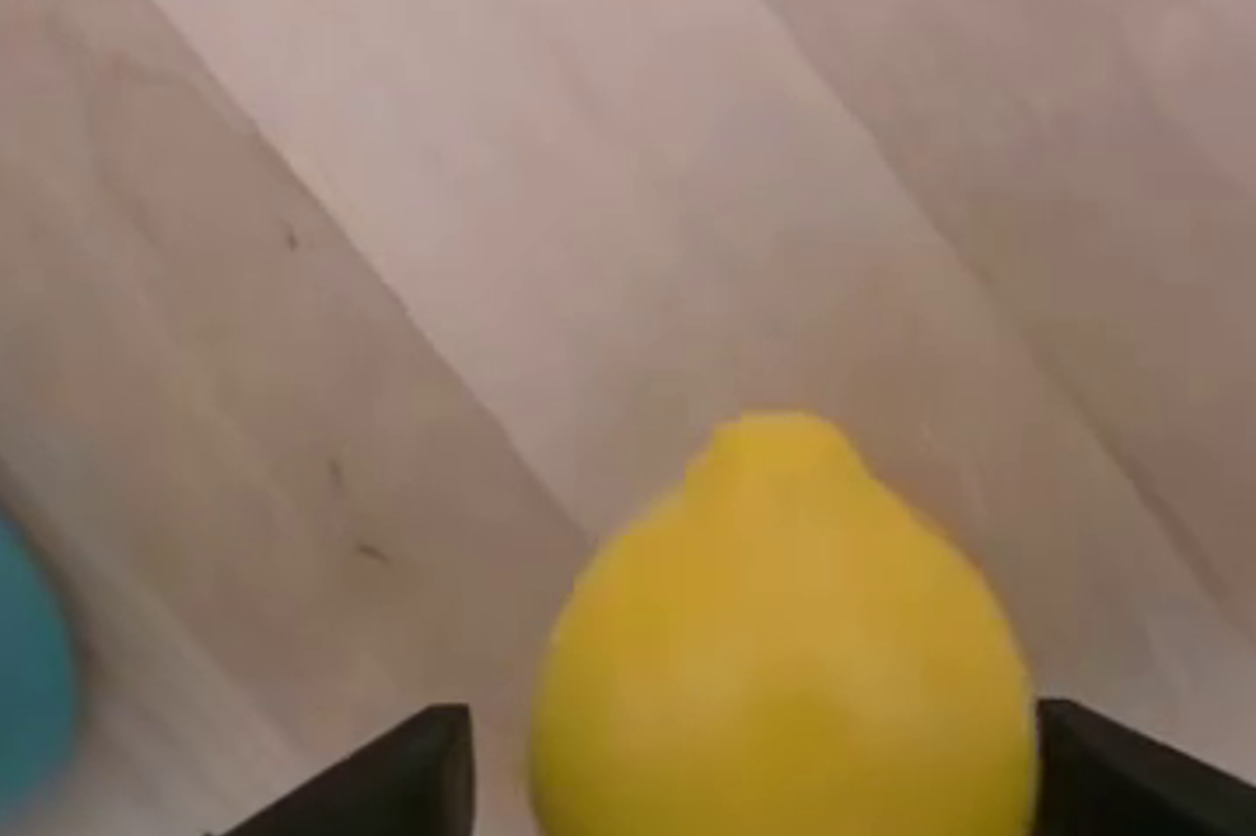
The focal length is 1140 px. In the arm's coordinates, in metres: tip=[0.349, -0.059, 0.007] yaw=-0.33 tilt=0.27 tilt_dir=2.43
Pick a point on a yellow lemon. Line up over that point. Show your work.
Yellow lemon: pixel (781, 732)
Where the gripper would land: (744, 746)
Gap right in the image ~ 0.006 m
Gap up in the image ~ 0.011 m
Image right, in the arm's axes = (cos(yaw), sin(yaw)) = (cos(-0.33), sin(-0.33)) = (0.946, -0.324)
Image up, in the arm's axes = (-sin(yaw), cos(yaw)) = (0.324, 0.946)
Move = gap right * image right + gap up * image up = 0.006 * (0.946, -0.324) + 0.011 * (0.324, 0.946) = (0.009, 0.008) m
Goal = tip + move = (0.349, -0.059) + (0.009, 0.008) = (0.358, -0.051) m
Length of the move = sqrt(0.009**2 + 0.008**2) = 0.012 m
Lined up to begin with (within 0.02 m)? 0.012 < 0.02, so yes
